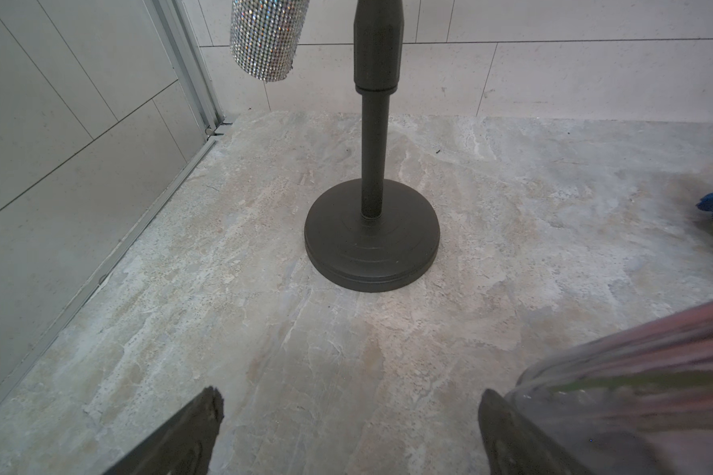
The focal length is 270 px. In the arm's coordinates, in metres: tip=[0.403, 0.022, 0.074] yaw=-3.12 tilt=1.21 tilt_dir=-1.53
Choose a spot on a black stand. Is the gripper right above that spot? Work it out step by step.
Black stand: at (372, 237)
Where the gripper would land: (358, 430)
Gap right in the picture ≈ 0.013 m
Gap up in the picture ≈ 0.119 m
Picture right, in the arm's axes = (cos(yaw), sin(yaw)) = (cos(-3.12), sin(-3.12)) = (-1.000, -0.022)
Picture up, in the arm's axes = (-sin(yaw), cos(yaw)) = (0.022, -1.000)
Move = gap right × picture right + gap up × picture up = 0.013 × (-1.000, -0.022) + 0.119 × (0.022, -1.000) = (-0.010, -0.119) m
Goal = tip + move = (0.403, 0.022) + (-0.010, -0.119) = (0.393, -0.097) m
Length of the move = √((-0.010)² + (-0.119)²) = 0.119 m
Lined up (within 0.02 m)? 0.119 ≥ 0.02, so no
